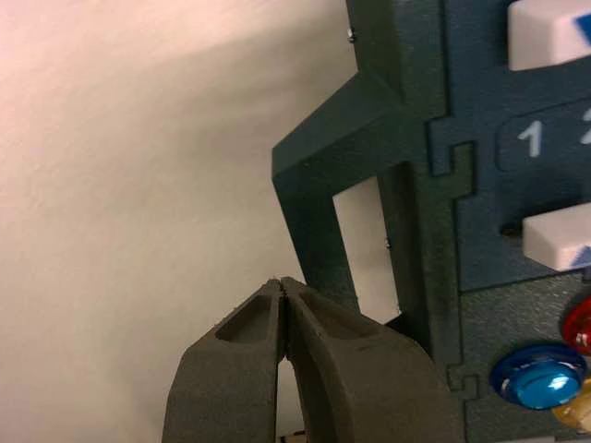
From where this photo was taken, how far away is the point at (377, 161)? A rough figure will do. Approximately 106 millimetres.
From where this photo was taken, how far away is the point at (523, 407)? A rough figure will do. Approximately 167 millimetres.
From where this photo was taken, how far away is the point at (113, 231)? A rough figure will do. Approximately 215 millimetres.
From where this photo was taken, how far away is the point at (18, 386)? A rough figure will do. Approximately 293 millimetres.
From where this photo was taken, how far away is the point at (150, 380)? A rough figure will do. Approximately 296 millimetres.
